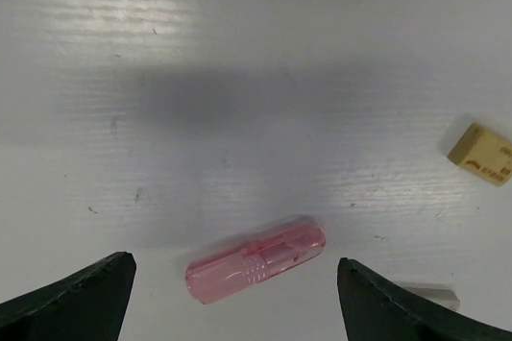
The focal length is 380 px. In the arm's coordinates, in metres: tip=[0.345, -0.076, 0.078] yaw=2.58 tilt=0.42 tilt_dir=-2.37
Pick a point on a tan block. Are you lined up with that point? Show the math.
Tan block: pixel (482, 152)
Spot straight below the gripper: (226, 198)
Error right in the picture ≈ 0.132 m
Error up in the picture ≈ 0.027 m
Picture right, in the arm's axes = (cos(yaw), sin(yaw)) = (cos(2.58), sin(2.58)) = (-0.846, 0.533)
Picture up, in the arm's axes = (-sin(yaw), cos(yaw)) = (-0.533, -0.846)
Move = error right × picture right + error up × picture up = 0.132 × (-0.846, 0.533) + 0.027 × (-0.533, -0.846) = (-0.126, 0.048) m
Goal = tip + move = (0.345, -0.076) + (-0.126, 0.048) = (0.219, -0.028) m
Length of the move = √((-0.126)² + 0.048²) = 0.135 m
Lined up (within 0.02 m)? 0.135 ≥ 0.02, so no
